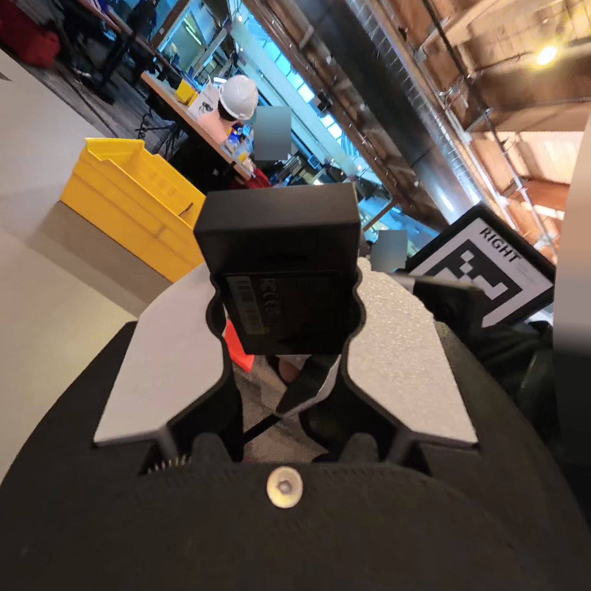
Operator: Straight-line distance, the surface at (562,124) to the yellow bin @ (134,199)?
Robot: ~4122 mm
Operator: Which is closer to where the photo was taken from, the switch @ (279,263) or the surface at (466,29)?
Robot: The switch @ (279,263)
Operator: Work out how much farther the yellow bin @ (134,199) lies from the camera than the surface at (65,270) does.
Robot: ~74 mm
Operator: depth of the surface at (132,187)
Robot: ~402 mm
